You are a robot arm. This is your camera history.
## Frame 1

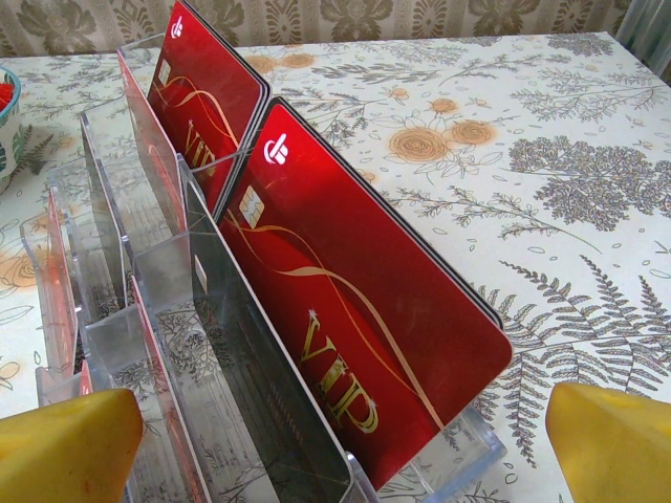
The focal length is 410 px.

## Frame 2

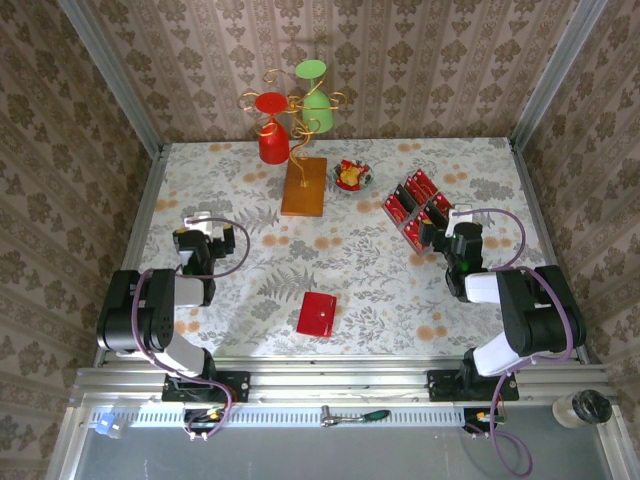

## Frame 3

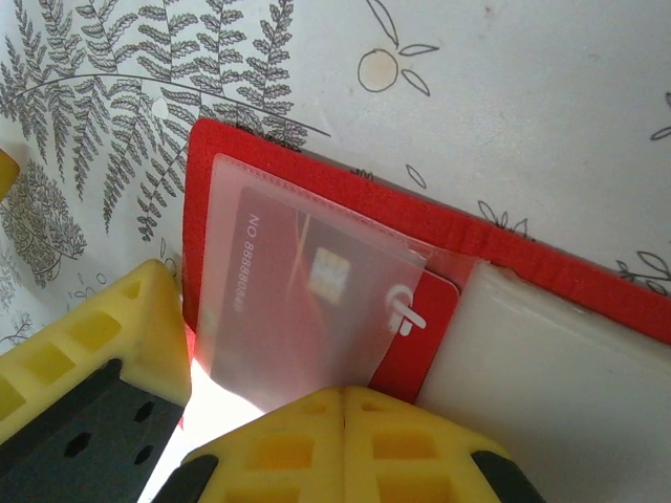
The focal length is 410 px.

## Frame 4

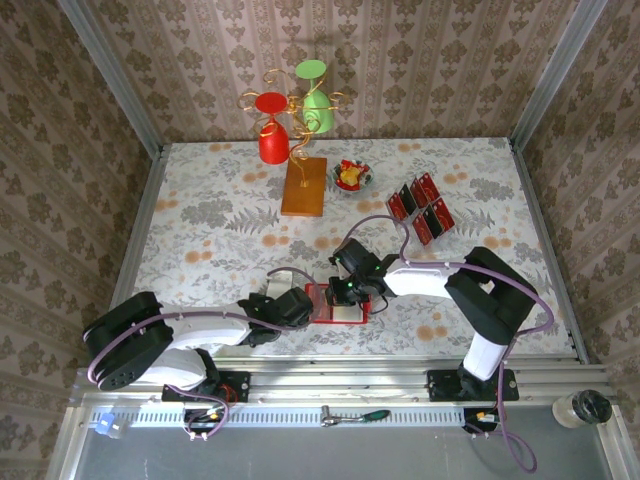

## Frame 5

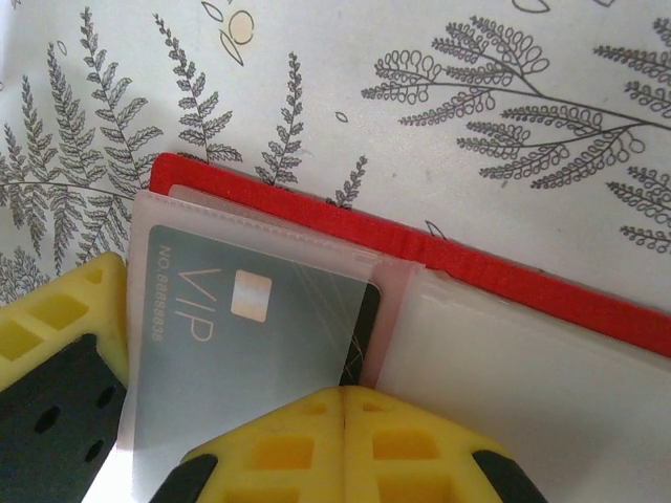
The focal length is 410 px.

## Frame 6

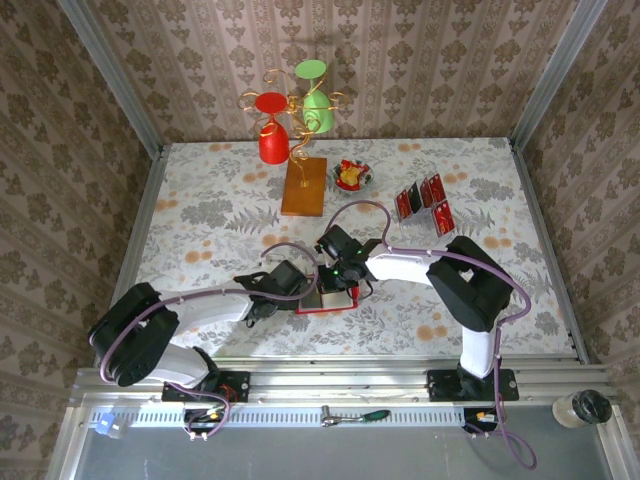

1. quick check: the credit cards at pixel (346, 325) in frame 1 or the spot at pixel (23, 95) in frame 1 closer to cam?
credit cards at pixel (346, 325) in frame 1
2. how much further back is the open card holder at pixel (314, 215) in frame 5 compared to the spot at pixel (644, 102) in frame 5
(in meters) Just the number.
0.026
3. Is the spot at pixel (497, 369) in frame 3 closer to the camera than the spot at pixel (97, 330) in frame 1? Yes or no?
yes
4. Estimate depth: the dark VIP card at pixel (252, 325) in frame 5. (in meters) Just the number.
0.095
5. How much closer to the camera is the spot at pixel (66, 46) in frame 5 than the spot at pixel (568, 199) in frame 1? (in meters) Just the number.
0.120
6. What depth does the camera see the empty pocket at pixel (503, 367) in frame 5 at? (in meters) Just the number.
0.077
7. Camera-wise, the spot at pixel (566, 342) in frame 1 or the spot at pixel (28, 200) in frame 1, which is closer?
spot at pixel (566, 342) in frame 1
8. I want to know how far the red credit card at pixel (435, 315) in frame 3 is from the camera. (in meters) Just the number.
0.078
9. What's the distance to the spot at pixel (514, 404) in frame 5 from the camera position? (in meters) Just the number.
0.078
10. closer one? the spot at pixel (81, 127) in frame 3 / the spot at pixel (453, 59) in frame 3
spot at pixel (453, 59) in frame 3
